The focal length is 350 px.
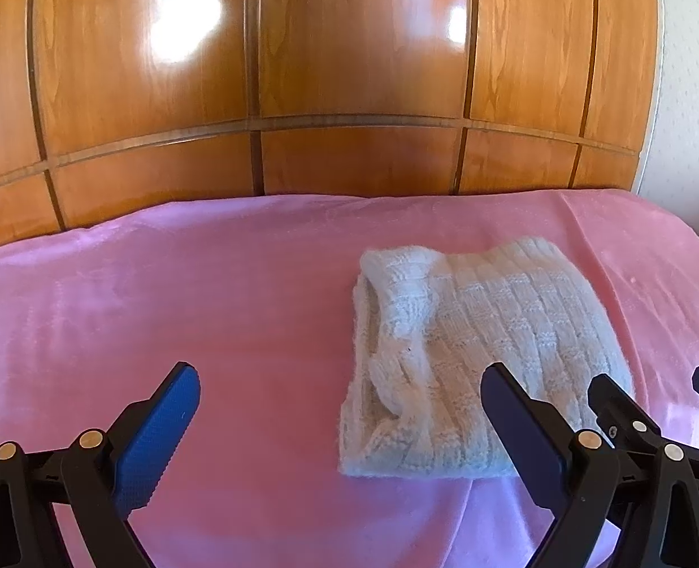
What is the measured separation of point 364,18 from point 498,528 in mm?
662

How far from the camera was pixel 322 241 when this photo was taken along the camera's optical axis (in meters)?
0.474

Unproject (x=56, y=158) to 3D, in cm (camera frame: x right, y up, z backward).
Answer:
(-49.1, 20.6, -39.7)

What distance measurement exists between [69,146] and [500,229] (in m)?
0.734

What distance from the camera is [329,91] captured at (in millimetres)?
506

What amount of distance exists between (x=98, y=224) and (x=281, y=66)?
41.7cm

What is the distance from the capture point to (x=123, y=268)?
391 mm

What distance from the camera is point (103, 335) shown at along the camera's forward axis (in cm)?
29.7

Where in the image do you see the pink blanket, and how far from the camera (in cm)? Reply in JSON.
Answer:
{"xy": [116, 317], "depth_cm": 32.0}

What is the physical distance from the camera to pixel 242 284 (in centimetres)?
39.1

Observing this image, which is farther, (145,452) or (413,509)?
(413,509)

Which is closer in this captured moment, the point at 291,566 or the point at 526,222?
the point at 291,566

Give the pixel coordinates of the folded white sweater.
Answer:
[483,357]

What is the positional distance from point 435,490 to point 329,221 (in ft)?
1.297

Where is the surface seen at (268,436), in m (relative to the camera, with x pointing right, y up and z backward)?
(-0.062, -0.119, -0.247)

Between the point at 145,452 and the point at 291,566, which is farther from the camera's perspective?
the point at 291,566

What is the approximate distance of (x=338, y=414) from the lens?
270 millimetres

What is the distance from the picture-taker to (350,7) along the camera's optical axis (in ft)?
1.400

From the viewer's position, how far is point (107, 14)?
29.5cm
